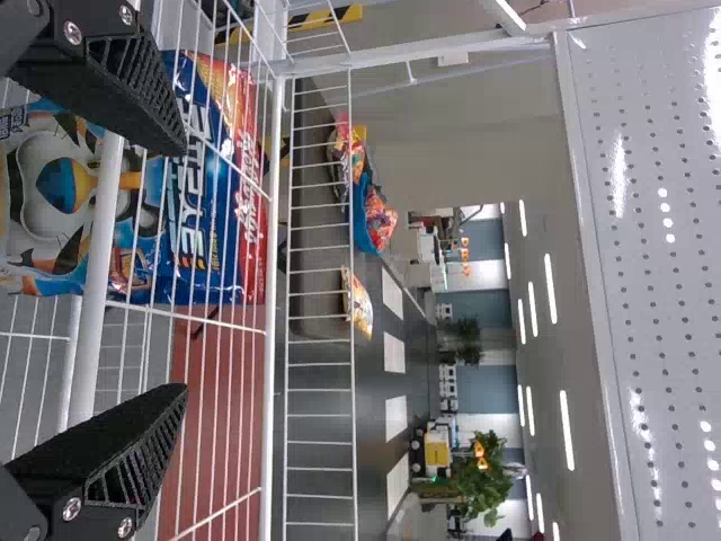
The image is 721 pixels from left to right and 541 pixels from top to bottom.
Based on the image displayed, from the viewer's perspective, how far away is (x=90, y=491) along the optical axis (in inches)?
4.22

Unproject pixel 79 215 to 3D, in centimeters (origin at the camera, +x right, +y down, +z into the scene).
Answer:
(-28.0, -5.1, 43.1)

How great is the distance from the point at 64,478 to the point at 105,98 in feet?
0.324

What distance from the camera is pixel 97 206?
0.926 ft

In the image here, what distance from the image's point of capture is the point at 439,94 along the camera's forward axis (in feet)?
5.659

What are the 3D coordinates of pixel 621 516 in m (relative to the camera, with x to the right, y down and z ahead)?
(0.223, 0.218, 0.383)

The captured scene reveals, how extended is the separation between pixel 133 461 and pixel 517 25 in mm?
548

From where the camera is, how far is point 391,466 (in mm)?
5751

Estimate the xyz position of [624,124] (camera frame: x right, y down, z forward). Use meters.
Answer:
(0.271, -0.151, 0.461)

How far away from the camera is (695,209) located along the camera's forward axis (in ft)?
1.409

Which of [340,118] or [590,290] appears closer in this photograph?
[590,290]

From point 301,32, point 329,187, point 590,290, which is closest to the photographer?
point 590,290

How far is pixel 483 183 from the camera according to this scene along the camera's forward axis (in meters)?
2.092

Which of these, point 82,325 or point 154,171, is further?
point 154,171

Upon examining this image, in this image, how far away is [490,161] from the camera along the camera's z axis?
1.914 metres

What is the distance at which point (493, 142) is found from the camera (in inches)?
70.54

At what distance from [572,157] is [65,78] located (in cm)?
46.7

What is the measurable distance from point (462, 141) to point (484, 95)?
0.628 feet

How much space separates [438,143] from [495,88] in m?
0.291

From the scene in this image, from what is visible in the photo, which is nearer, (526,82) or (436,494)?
(526,82)

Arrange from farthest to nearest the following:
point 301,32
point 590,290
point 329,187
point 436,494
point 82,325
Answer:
point 436,494
point 301,32
point 329,187
point 590,290
point 82,325

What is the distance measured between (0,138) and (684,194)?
67.5 cm

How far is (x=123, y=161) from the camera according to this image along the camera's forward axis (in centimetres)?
44.1
